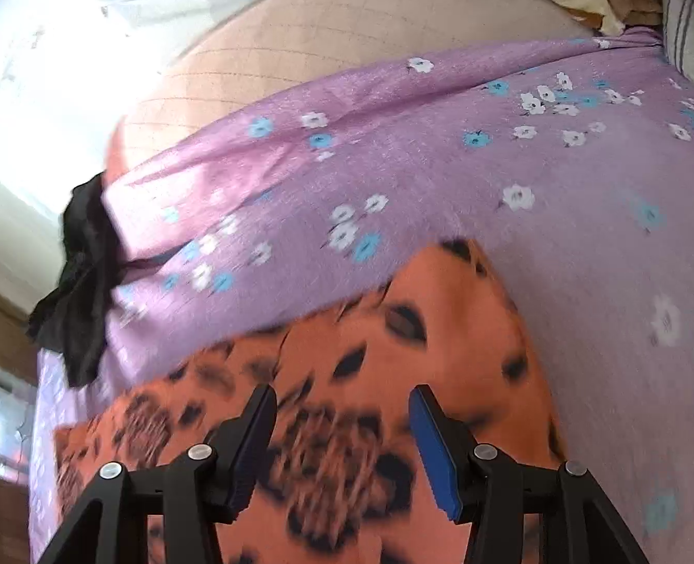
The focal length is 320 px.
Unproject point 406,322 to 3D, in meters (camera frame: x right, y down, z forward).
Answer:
(0.028, 0.019, 0.149)

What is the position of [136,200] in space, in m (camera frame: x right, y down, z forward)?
(-0.268, -0.110, 0.336)

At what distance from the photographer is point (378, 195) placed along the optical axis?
24.1 centimetres

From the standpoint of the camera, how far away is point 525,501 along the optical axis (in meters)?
0.058

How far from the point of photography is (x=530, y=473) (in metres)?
0.065

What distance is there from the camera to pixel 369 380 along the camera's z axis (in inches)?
5.67

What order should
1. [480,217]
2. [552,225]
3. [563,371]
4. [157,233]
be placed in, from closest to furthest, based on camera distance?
[563,371] → [552,225] → [480,217] → [157,233]

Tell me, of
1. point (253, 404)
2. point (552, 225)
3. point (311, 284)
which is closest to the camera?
point (253, 404)

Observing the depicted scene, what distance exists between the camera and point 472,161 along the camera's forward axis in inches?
8.55

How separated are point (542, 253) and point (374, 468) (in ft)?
0.464

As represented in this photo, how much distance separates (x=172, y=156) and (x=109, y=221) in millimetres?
195

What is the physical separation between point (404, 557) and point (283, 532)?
0.186 ft

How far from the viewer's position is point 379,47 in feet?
0.816

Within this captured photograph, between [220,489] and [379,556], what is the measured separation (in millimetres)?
78

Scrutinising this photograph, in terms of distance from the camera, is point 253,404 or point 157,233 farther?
point 157,233

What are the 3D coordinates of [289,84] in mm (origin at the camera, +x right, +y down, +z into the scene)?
(-54, -195, 267)

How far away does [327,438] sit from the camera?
132mm

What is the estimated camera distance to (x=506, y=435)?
93 millimetres

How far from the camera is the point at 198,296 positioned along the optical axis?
27.5 cm

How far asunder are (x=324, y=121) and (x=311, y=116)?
1.4cm

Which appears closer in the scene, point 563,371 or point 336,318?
point 563,371

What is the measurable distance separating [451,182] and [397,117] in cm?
10.4

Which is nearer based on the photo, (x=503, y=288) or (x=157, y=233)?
(x=503, y=288)
